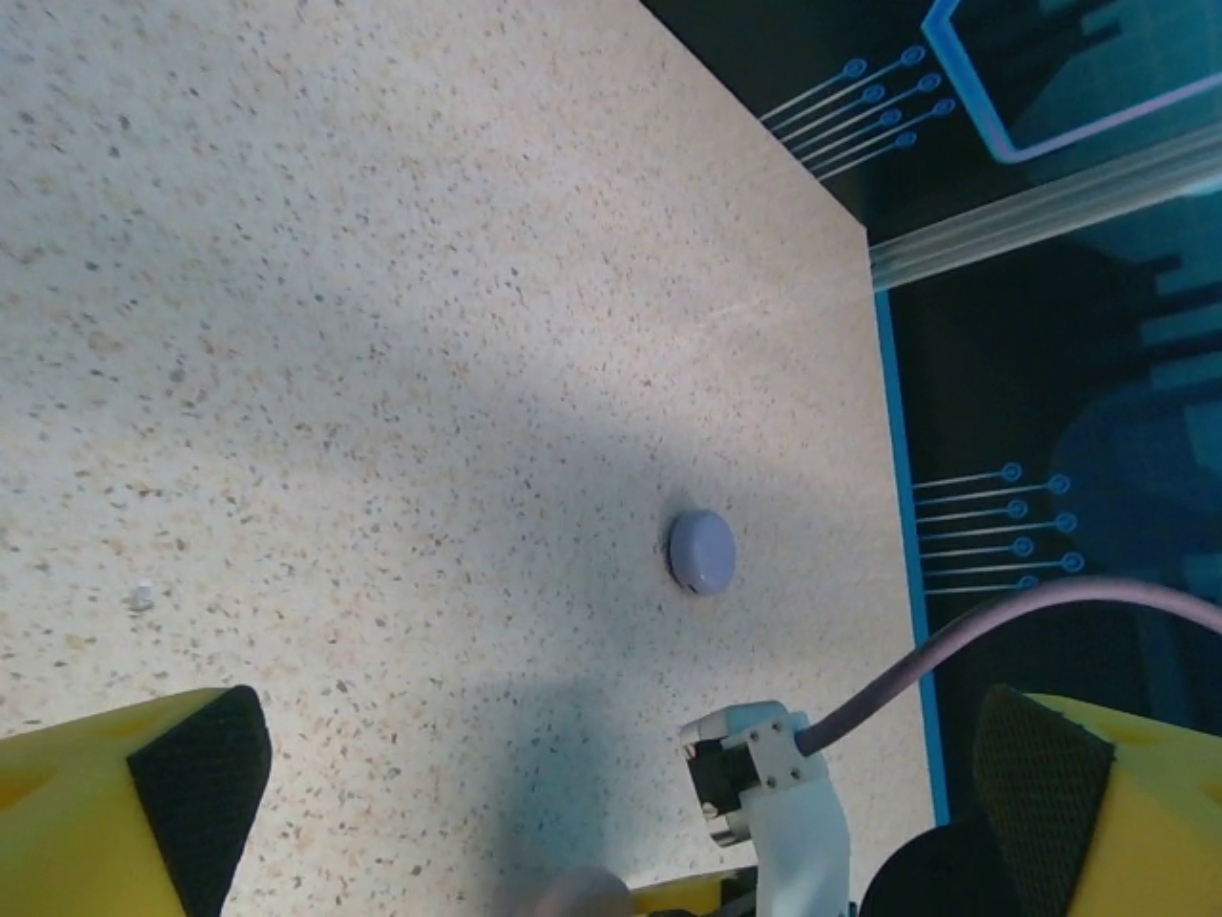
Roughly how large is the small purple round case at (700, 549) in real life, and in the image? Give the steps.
Physical span ≈ 4.8 cm
Edges: (700, 509), (700, 595)
Apparent span = 595 − 509 = 86 px
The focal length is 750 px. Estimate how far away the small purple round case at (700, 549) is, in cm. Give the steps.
Depth = focal length × physical span ÷ apparent span = 750 × 4.8 ÷ 86 = 41.9 cm
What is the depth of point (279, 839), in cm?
23.5
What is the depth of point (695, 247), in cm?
50.9
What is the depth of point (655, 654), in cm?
39.6
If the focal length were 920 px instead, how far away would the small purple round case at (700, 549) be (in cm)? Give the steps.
Depth = focal length × physical span ÷ apparent span = 920 × 4.8 ÷ 86 = 51.3 cm
